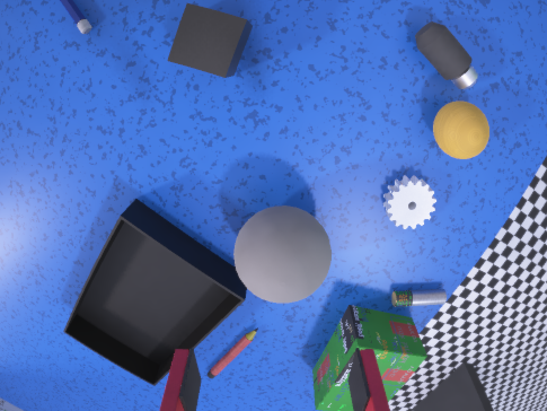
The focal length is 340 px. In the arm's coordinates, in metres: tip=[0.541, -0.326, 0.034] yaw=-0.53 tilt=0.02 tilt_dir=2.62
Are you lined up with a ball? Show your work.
Ball: at (282, 254)
Where the gripper would land: (277, 257)
Gap right in the image ≈ 0.003 m
Gap up in the image ≈ 0.002 m
Image right, in the arm's axes = (cos(yaw), sin(yaw)) = (cos(-0.53), sin(-0.53)) = (0.863, -0.506)
Image up, in the arm's axes = (-sin(yaw), cos(yaw)) = (0.506, 0.863)
Move = gap right × image right + gap up × image up = 0.003 × (0.863, -0.506) + 0.002 × (0.506, 0.863) = (0.004, 0.000) m
Target = tip + move = (0.541, -0.326) + (0.004, 0.000) = (0.545, -0.326) m
Length of the move = √(0.004² + 0.000²) = 0.004 m
Lined up (within 0.02 m)? 0.004 < 0.02, so yes
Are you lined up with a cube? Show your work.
Cube: at (210, 41)
Where the gripper would land: (277, 257)
Gap right in the image ≈ -0.038 m
Gap up in the image ≈ 0.122 m
Image right, in the arm's axes = (cos(yaw), sin(yaw)) = (cos(-0.53), sin(-0.53)) = (0.863, -0.506)
Image up, in the arm's axes = (-sin(yaw), cos(yaw)) = (0.506, 0.863)
Move = gap right × image right + gap up × image up = -0.038 × (0.863, -0.506) + 0.122 × (0.506, 0.863) = (0.029, 0.125) m
Target = tip + move = (0.541, -0.326) + (0.029, 0.125) = (0.570, -0.201) m
Length of the move = √(0.029² + 0.125²) = 0.128 m
Lined up (within 0.02 m)? 0.128 ≥ 0.02, so no
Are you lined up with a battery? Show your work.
Battery: at (418, 297)
Where the gripper would land: (277, 257)
Gap right in the image ≈ 0.123 m
Gap up in the image ≈ -0.074 m
Image right, in the arm's axes = (cos(yaw), sin(yaw)) = (cos(-0.53), sin(-0.53)) = (0.863, -0.506)
Image up, in the arm's axes = (-sin(yaw), cos(yaw)) = (0.506, 0.863)
Move = gap right × image right + gap up × image up = 0.123 × (0.863, -0.506) + (-0.074) × (0.506, 0.863) = (0.069, -0.126) m
Target = tip + move = (0.541, -0.326) + (0.069, -0.126) = (0.610, -0.452) m
Length of the move = √(0.069² + (-0.126)²) = 0.144 m
Lined up (within 0.02 m)? 0.144 ≥ 0.02, so no
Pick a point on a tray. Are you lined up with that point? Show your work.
Tray: at (152, 295)
Where the gripper would land: (277, 257)
Gap right in the image ≈ -0.116 m
Gap up in the image ≈ -0.082 m
Image right, in the arm's axes = (cos(yaw), sin(yaw)) = (cos(-0.53), sin(-0.53)) = (0.863, -0.506)
Image up, in the arm's axes = (-sin(yaw), cos(yaw)) = (0.506, 0.863)
Move = gap right × image right + gap up × image up = -0.116 × (0.863, -0.506) + (-0.082) × (0.506, 0.863) = (-0.142, -0.012) m
Target = tip + move = (0.541, -0.326) + (-0.142, -0.012) = (0.399, -0.338) m
Length of the move = √((-0.142)² + (-0.012)²) = 0.143 m
Lined up (within 0.02 m)? 0.143 ≥ 0.02, so no
